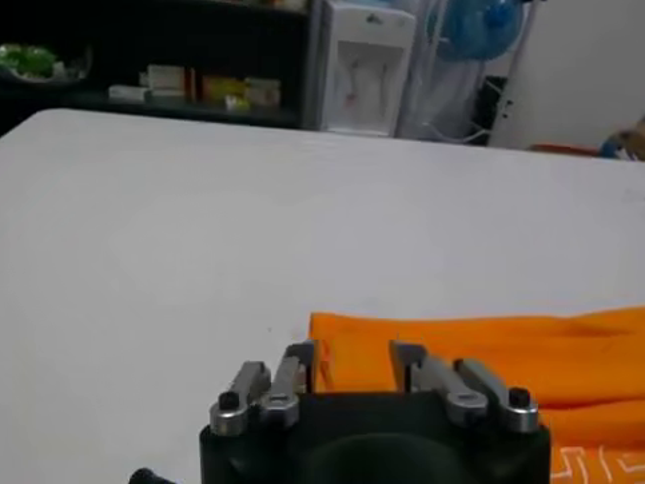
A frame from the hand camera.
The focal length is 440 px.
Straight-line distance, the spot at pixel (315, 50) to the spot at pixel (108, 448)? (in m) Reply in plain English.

1.67 metres or so.

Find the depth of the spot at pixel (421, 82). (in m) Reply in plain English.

1.95 metres.

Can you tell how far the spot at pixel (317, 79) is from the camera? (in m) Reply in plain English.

Approximately 1.71 metres.

